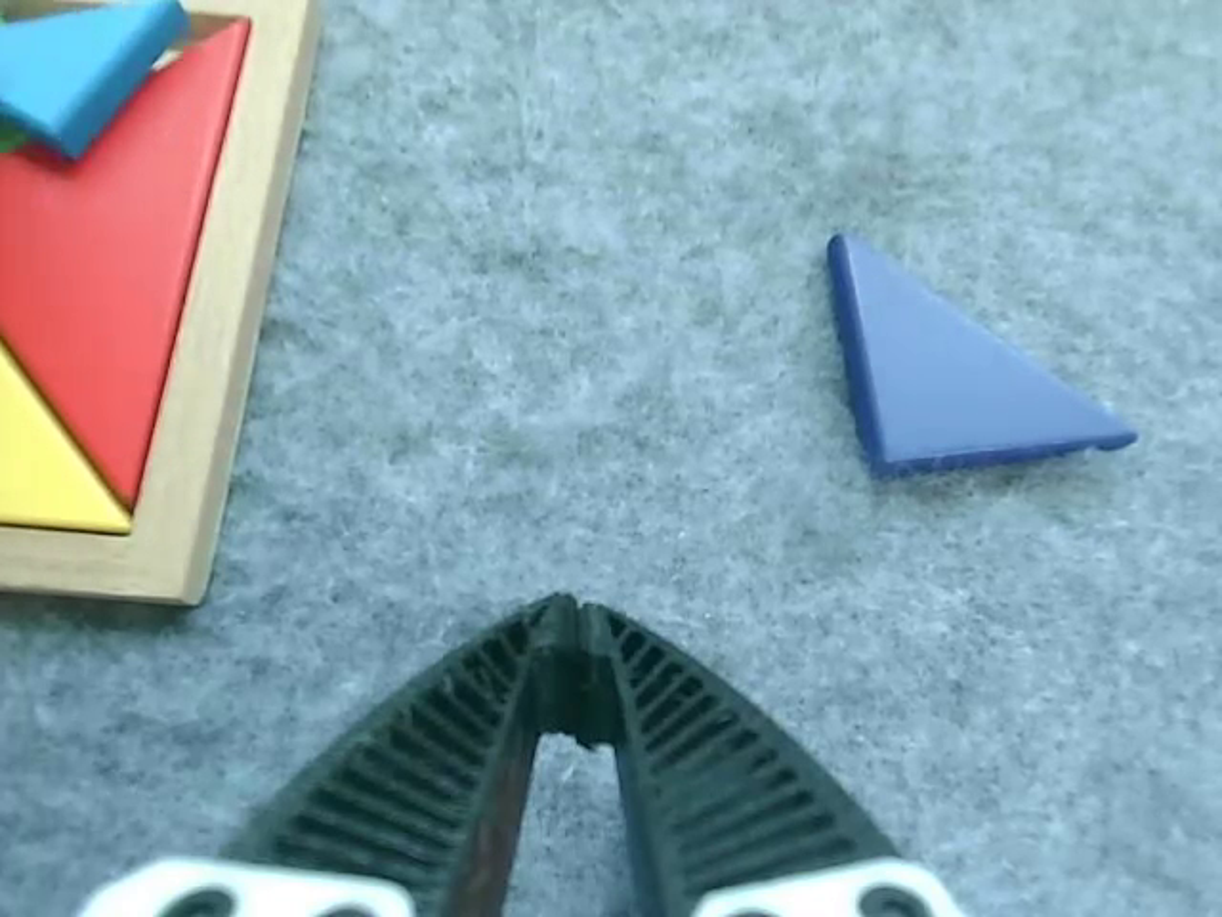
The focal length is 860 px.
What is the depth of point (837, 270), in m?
0.163
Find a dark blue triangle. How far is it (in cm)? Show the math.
Location: (946, 371)
Edges: (889, 477), (987, 333)
Apparent size = √((987 - 889)² + (477 - 333)²) = 174 px
Actual size ≈ 3.3 cm
Depth = focal length · actual size / apparent size = 860 · 3.3 / 174 = 16.3 cm
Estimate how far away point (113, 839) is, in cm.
13.3
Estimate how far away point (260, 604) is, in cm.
14.4
